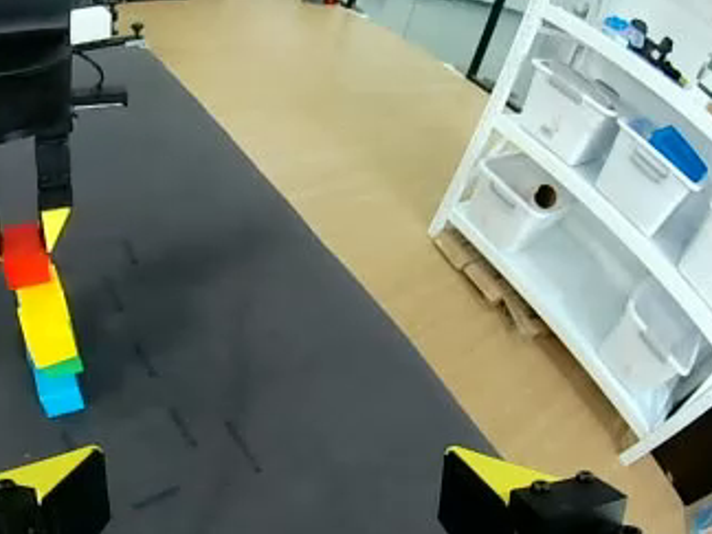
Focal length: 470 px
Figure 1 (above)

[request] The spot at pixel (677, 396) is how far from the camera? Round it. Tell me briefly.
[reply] 4 feet, roughly.
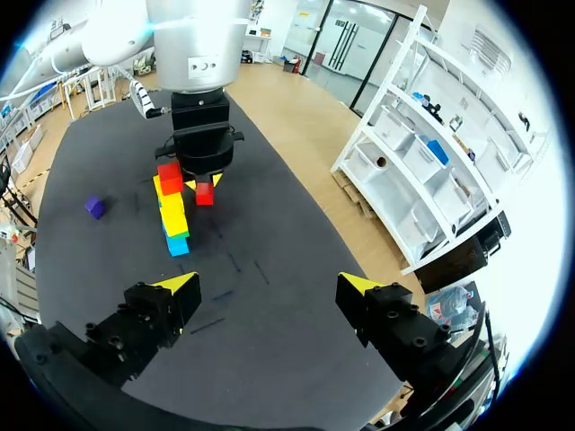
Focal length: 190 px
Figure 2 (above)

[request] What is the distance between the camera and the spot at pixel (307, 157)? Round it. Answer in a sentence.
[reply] The spot at pixel (307, 157) sits about 5 feet away.
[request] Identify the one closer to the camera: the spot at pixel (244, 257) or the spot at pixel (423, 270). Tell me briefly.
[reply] The spot at pixel (244, 257).
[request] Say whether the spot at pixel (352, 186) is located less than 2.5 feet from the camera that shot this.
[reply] No
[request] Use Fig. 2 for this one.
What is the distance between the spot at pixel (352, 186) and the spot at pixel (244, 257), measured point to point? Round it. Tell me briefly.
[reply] 5 feet or so.
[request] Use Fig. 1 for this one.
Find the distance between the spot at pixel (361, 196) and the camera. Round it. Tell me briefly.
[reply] About 6 feet from the camera.
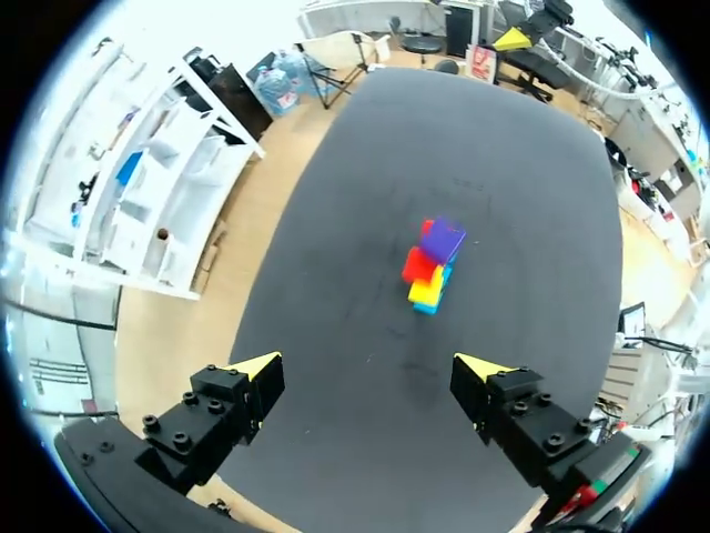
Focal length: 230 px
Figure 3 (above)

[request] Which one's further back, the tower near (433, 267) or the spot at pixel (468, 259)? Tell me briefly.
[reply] the spot at pixel (468, 259)
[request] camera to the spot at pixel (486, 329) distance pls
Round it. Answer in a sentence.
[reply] I'd estimate 1 foot.
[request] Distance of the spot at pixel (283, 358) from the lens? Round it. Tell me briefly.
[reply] About 1 foot.
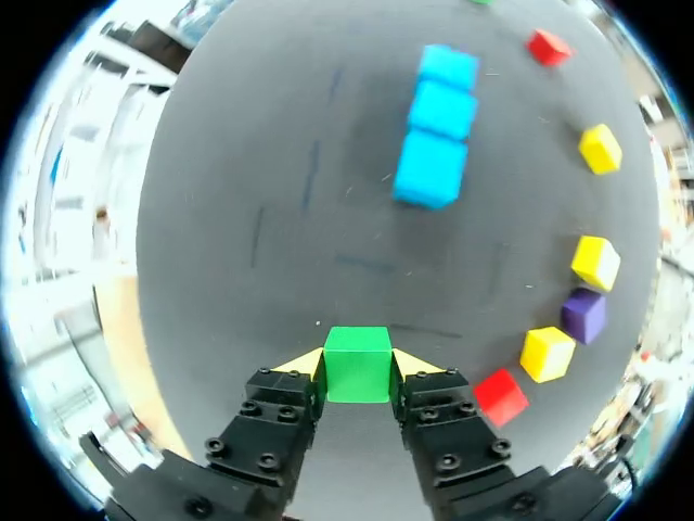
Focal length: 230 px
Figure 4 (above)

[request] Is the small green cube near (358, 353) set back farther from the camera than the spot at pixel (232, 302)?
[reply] No
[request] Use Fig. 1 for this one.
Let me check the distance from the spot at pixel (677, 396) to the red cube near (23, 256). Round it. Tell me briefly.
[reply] Estimated: 6 feet.
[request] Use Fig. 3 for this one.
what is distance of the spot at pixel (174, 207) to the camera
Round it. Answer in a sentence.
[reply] The depth is 4 feet.
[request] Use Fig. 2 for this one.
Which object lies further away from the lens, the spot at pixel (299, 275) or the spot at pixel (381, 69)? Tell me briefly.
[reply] The spot at pixel (381, 69), I'd say.
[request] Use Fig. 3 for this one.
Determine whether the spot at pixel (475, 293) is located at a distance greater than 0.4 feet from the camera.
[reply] Yes
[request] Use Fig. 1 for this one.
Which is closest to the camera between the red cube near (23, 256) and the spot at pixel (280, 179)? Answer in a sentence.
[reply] The red cube near (23, 256) is closest.
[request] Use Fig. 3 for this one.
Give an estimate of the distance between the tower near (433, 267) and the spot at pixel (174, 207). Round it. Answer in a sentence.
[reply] It comes to 6 feet.
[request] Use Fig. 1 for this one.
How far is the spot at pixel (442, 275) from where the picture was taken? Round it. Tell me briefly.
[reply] Roughly 5 feet from the viewpoint.
